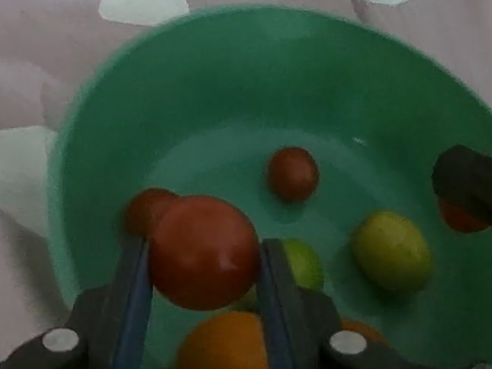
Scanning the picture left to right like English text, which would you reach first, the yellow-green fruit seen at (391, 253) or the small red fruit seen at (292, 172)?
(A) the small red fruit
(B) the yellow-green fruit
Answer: A
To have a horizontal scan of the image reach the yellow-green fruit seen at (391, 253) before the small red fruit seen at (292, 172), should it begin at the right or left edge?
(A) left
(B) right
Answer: B
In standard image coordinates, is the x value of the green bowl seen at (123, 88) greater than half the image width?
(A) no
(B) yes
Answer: A
